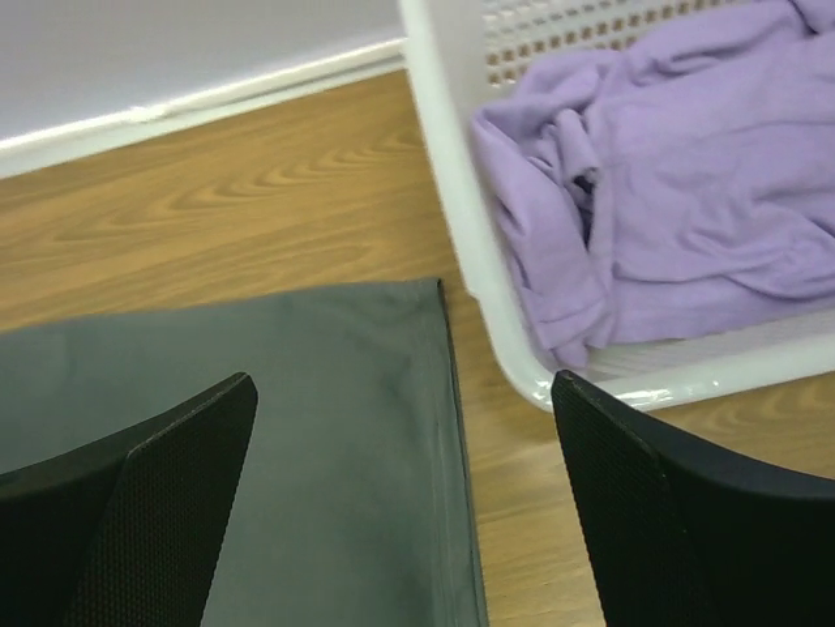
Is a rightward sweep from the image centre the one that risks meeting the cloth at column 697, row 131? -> yes
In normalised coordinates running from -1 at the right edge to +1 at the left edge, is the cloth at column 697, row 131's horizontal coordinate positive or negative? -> negative
